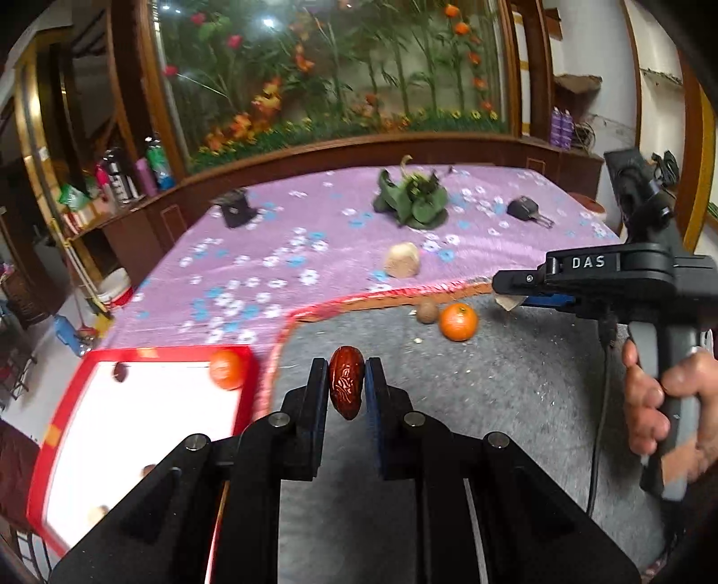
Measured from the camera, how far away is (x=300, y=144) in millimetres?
1208

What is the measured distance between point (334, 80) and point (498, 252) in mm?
1212

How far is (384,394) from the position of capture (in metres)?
0.09

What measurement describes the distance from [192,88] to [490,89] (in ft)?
5.10

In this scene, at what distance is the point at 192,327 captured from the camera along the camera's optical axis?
299 millimetres

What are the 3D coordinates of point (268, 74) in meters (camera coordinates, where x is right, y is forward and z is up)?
(-0.363, 0.968, 1.037)

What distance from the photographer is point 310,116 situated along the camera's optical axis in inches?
45.07

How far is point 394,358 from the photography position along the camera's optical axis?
0.734 ft

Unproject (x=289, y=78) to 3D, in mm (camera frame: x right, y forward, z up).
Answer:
(-258, 989, 1010)

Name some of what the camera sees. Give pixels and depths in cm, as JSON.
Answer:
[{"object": "red date", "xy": [346, 387], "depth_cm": 10.6}]

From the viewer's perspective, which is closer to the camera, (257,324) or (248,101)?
(257,324)

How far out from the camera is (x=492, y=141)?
3.634ft

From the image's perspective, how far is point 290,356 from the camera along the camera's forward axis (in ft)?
0.78

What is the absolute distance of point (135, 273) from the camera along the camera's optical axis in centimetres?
139.5

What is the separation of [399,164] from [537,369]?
4.075ft

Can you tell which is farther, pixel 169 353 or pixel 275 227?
pixel 275 227

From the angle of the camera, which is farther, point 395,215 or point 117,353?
point 395,215

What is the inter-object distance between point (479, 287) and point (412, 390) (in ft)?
0.45
